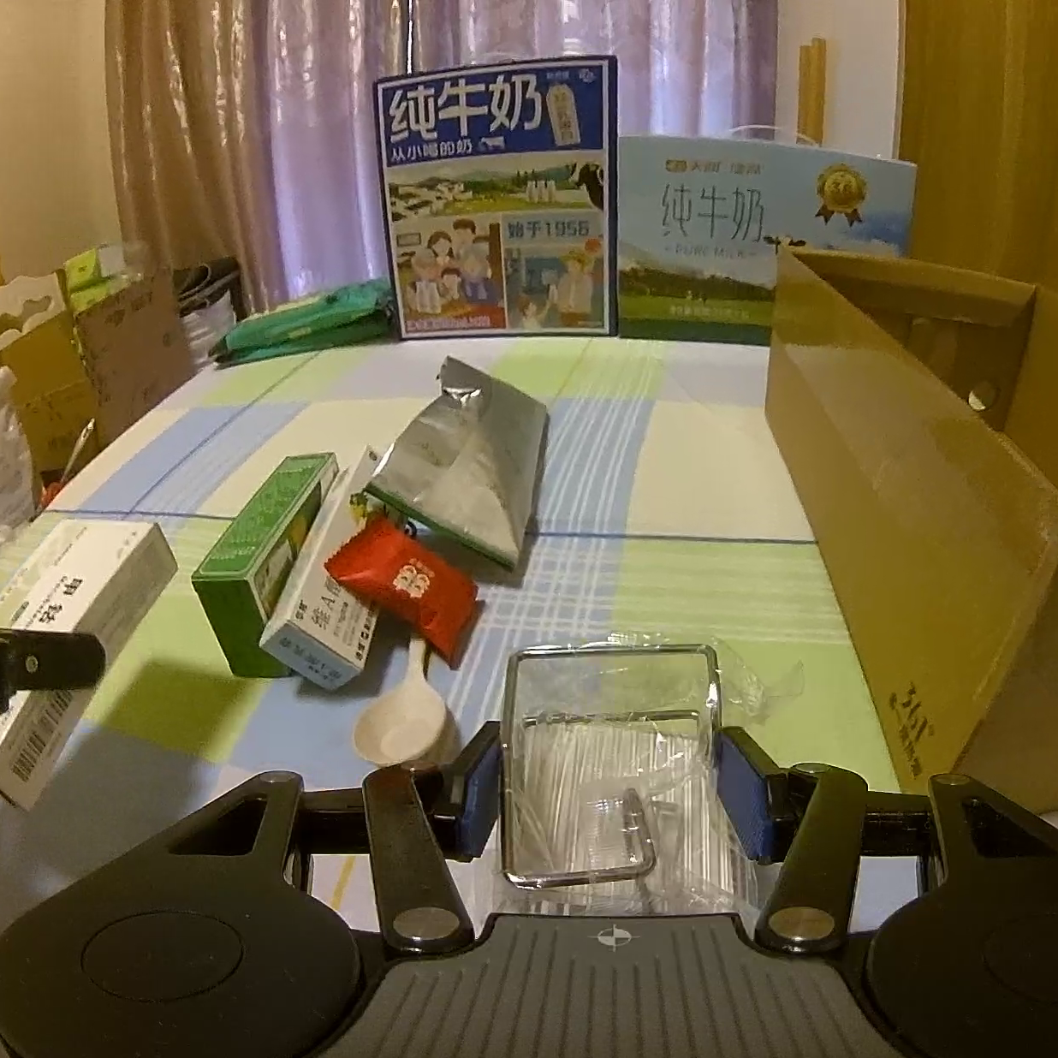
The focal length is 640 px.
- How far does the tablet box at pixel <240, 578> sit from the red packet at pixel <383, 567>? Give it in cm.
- 6.2 cm.
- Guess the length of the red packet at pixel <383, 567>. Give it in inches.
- 2.5 in.
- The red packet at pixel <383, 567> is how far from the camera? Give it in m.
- 0.260 m.
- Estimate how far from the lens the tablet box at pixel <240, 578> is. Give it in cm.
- 22.7 cm.
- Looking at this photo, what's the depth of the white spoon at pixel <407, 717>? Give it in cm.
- 23.0 cm.
